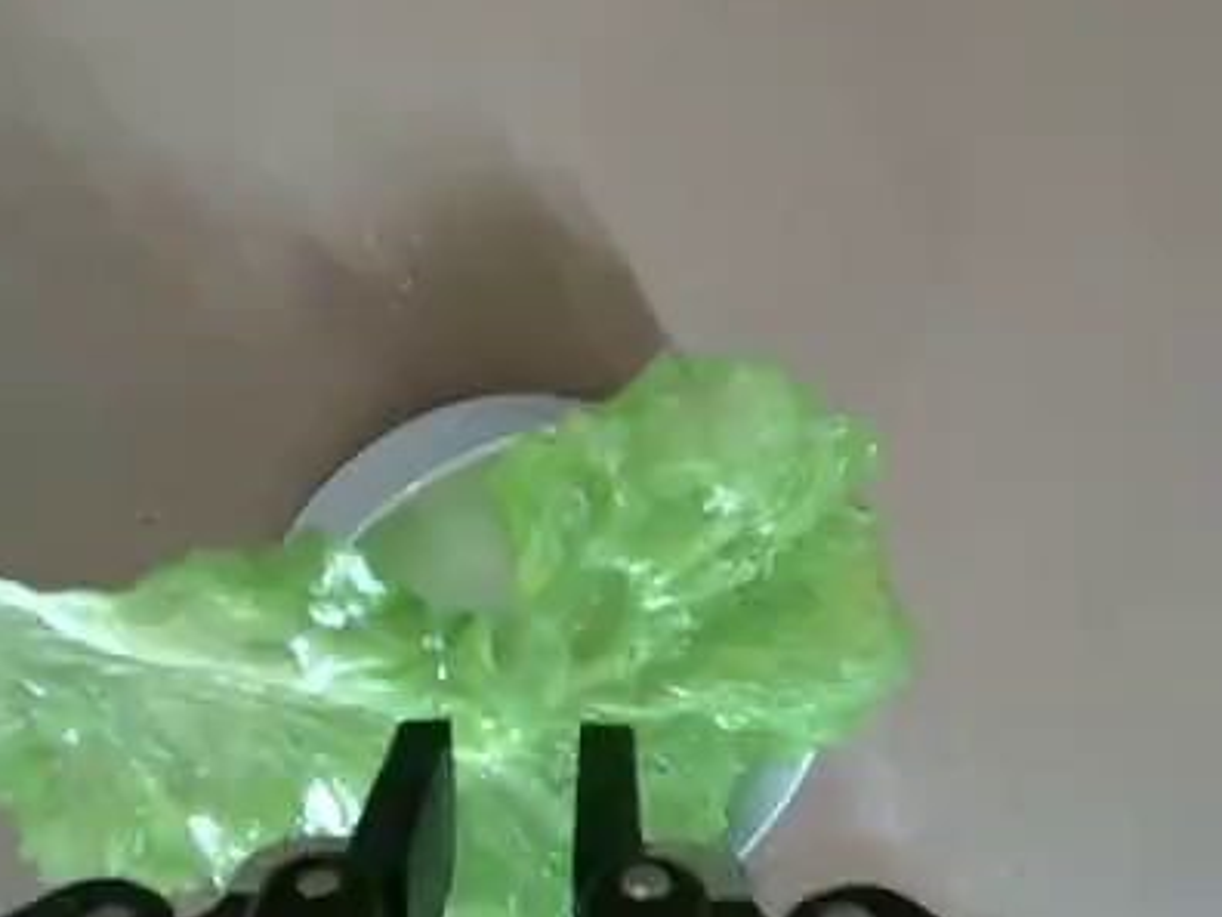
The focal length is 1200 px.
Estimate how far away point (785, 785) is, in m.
0.28
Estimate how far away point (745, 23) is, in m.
0.23
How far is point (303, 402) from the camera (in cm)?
22.2
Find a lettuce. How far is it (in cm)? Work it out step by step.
Pixel: (519, 628)
Endpoints: (23, 844), (890, 587)
Size in pixels = √((890 - 23)² + (844 - 587)²) = 904 px
Actual size ≈ 12.6 cm
Depth = focal length × actual size / size in pixels = 1200 × 12.6 / 904 = 16.7 cm
